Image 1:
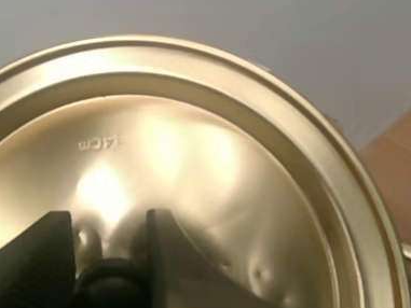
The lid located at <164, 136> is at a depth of 141 millimetres.
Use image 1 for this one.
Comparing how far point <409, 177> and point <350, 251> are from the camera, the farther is point <409, 177>.
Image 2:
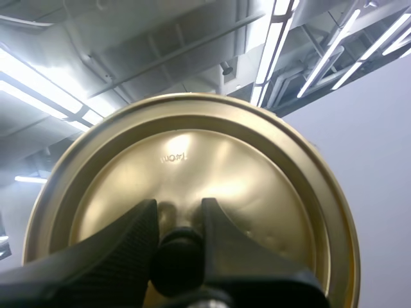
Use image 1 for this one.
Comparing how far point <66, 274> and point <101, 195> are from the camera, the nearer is point <66, 274>.
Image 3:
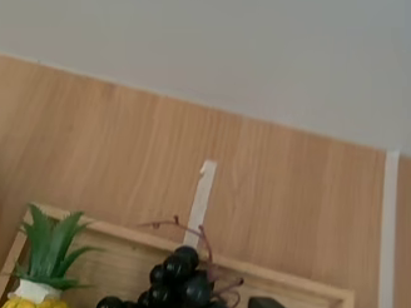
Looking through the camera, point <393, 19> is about 342 millimetres away.
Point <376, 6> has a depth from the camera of 337 millimetres.
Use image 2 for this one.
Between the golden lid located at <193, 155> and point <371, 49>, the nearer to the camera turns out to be the golden lid located at <193, 155>.
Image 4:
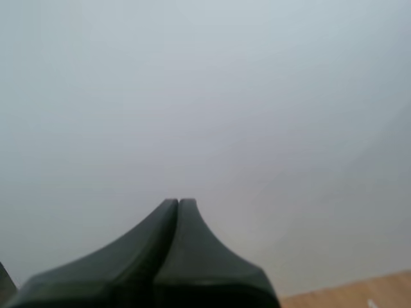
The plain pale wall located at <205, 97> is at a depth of 479 millimetres.
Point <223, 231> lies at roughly 559 millimetres from the camera.
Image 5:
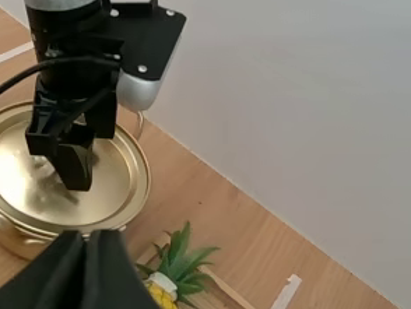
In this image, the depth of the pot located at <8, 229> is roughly 432 millimetres.
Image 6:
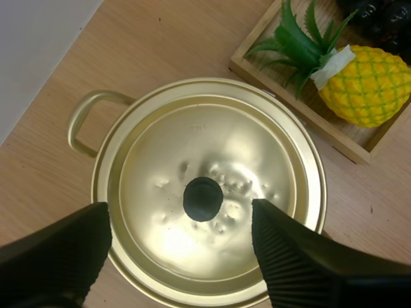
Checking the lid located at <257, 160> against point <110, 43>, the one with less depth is the lid located at <257, 160>.
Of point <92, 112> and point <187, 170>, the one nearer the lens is point <187, 170>.
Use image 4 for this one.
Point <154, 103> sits 476 millimetres from the camera.
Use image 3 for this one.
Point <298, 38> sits 374 millimetres from the camera.
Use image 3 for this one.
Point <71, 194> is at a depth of 405 millimetres.
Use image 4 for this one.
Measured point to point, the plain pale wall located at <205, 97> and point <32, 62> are 311 millimetres apart.
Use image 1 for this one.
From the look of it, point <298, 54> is 447 millimetres from the camera.
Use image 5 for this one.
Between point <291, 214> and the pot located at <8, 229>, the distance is 336 millimetres.
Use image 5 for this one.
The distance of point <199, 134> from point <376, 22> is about 252 millimetres.
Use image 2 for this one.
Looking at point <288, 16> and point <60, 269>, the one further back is point <288, 16>.
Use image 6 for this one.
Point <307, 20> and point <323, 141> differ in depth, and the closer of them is point <307, 20>.
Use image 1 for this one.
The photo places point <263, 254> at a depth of 142 millimetres.
